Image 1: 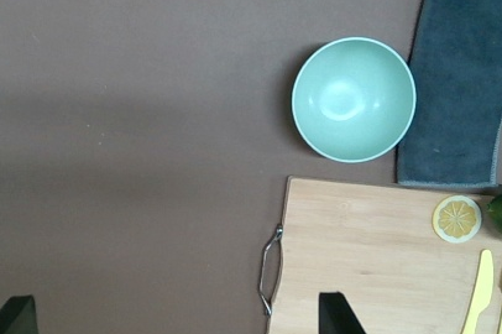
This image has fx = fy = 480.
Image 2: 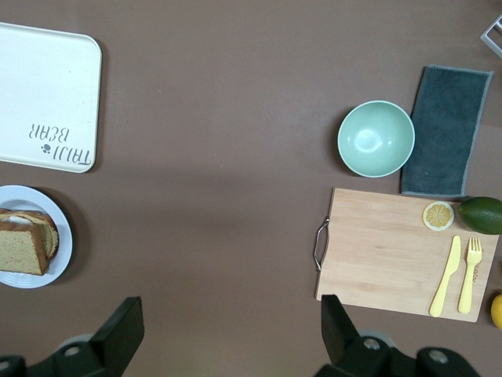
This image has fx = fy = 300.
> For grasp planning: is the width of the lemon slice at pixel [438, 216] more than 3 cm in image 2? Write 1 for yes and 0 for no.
1
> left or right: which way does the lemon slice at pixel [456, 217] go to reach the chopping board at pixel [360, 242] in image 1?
left
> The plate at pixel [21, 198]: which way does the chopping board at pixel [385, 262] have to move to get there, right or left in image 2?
left
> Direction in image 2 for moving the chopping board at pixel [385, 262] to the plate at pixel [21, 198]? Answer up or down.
up
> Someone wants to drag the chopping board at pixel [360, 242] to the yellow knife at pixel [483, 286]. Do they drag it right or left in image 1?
right
